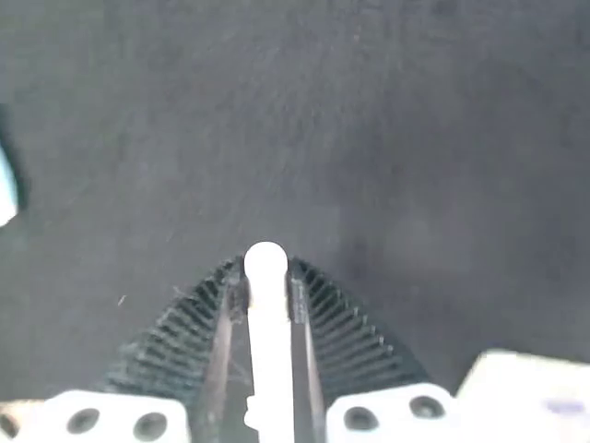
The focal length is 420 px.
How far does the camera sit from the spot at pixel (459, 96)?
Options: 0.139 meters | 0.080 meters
0.139 meters
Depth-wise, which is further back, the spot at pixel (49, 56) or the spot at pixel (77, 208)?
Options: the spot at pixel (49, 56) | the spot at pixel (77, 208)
the spot at pixel (77, 208)
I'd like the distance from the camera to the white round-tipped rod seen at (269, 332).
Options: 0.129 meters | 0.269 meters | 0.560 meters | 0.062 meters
0.129 meters
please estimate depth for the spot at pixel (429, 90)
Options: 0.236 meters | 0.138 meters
0.138 meters
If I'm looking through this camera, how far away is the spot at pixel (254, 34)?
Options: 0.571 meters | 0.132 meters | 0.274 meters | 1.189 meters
0.132 meters
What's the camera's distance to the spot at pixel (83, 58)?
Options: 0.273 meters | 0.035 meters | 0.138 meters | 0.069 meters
0.138 meters
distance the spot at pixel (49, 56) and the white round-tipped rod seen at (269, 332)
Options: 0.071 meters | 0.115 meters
0.115 meters
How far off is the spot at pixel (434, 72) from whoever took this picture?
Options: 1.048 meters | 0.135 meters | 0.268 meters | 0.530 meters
0.135 meters
